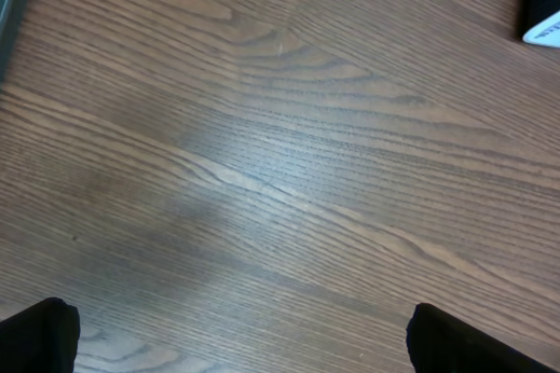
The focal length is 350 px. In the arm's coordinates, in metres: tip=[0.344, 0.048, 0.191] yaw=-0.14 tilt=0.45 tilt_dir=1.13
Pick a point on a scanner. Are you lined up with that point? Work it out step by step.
Scanner: at (557, 22)
Spot straight below the gripper: (203, 228)
Offset right in the image ~ 0.289 m
Offset up in the image ~ 0.177 m
Image right, in the arm's axes = (cos(yaw), sin(yaw)) = (cos(-0.14), sin(-0.14)) = (0.990, -0.140)
Image up, in the arm's axes = (-sin(yaw), cos(yaw)) = (0.140, 0.990)
Move = offset right * image right + offset up * image up = 0.289 * (0.990, -0.140) + 0.177 * (0.140, 0.990) = (0.311, 0.135) m
New position = tip + move = (0.344, 0.048) + (0.311, 0.135) = (0.655, 0.183) m
Length of the move = sqrt(0.311**2 + 0.135**2) = 0.339 m
Lined up (within 0.02 m)? 0.339 >= 0.02, so no
